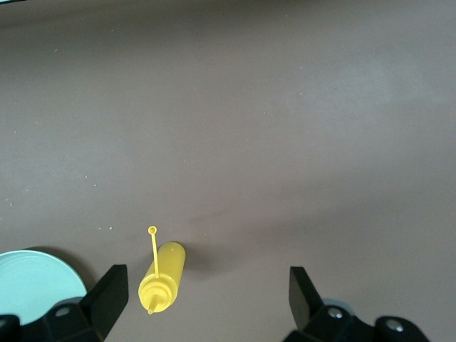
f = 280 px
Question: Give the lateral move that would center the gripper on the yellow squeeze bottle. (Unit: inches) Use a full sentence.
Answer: The side-to-side move that centers the gripper on the yellow squeeze bottle is 2.8 inches to the left.

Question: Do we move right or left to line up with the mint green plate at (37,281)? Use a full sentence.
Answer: In the photo, the mint green plate is found to the left of the gripper.

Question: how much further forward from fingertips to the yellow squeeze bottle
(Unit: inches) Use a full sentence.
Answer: Looking down the gripper's axis, the fingertips are behind the yellow squeeze bottle by 6.1 inches.

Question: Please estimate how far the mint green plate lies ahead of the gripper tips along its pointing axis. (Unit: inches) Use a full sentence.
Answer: The gripper's remaining advance to be level with the mint green plate is 10.8 inches.

